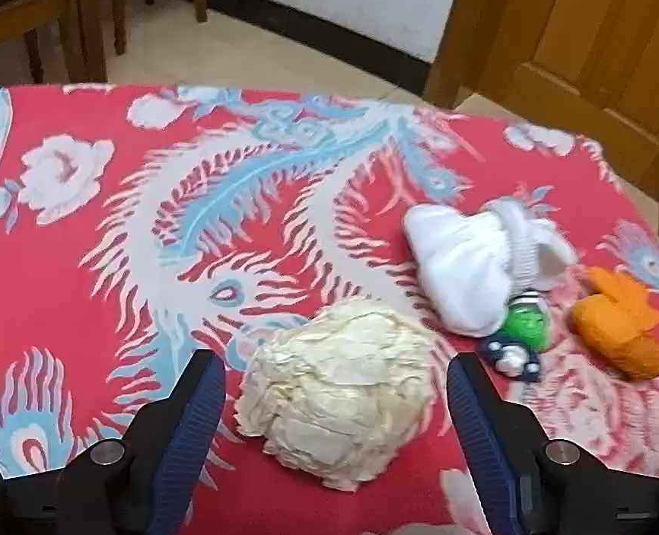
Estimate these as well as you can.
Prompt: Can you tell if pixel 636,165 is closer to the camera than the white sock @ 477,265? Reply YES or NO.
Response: NO

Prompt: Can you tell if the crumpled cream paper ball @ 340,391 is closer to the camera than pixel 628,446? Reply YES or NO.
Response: YES

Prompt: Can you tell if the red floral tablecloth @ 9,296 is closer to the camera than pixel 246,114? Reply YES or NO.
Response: YES

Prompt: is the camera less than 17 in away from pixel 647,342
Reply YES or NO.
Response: YES

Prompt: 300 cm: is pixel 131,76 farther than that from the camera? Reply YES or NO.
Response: NO

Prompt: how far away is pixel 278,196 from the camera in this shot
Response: Its depth is about 246 mm.

